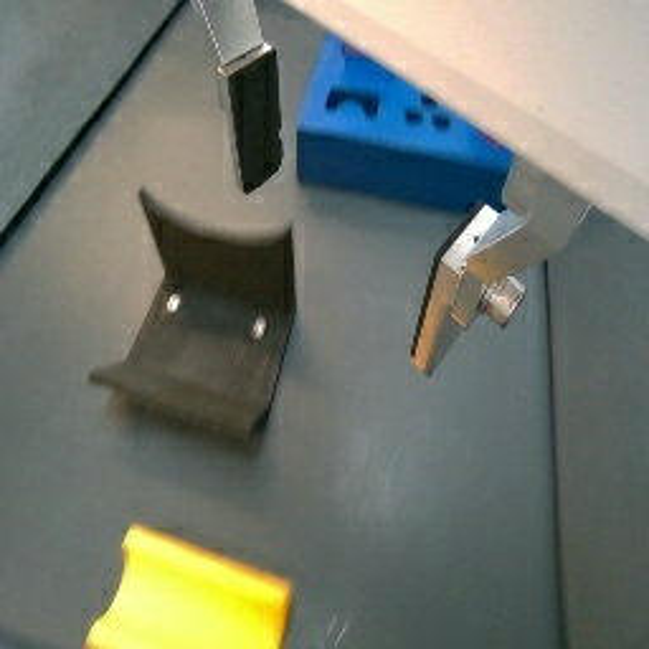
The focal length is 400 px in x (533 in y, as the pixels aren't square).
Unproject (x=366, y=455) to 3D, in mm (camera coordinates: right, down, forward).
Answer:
(35, 70, 283)

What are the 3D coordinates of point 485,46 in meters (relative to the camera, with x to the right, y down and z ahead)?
(0.029, -0.036, 0.067)

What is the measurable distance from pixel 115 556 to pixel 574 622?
0.923ft

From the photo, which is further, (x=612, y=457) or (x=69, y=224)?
(x=69, y=224)

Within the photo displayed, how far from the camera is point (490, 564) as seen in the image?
0.251 metres

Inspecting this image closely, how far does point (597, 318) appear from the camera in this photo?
29.4 centimetres

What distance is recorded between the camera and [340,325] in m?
0.332

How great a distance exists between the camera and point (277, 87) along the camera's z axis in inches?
5.84

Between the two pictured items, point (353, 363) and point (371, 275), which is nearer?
point (353, 363)

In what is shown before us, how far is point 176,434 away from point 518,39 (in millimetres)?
281

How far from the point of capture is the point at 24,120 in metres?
0.396

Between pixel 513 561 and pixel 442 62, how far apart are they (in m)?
0.256

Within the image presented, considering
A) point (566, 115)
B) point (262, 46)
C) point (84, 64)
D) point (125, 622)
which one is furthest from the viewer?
point (84, 64)

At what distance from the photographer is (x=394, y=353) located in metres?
0.320

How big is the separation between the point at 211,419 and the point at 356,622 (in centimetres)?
12.9

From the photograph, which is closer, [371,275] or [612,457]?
[612,457]

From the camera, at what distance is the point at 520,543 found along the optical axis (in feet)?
0.840

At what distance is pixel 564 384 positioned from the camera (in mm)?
293

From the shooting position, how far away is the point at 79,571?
25.0cm

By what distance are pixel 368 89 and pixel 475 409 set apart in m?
0.254

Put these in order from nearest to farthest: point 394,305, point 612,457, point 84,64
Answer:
point 612,457
point 394,305
point 84,64

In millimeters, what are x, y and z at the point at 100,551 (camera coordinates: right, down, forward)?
(-141, 111, 255)

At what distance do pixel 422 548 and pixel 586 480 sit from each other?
0.111 meters
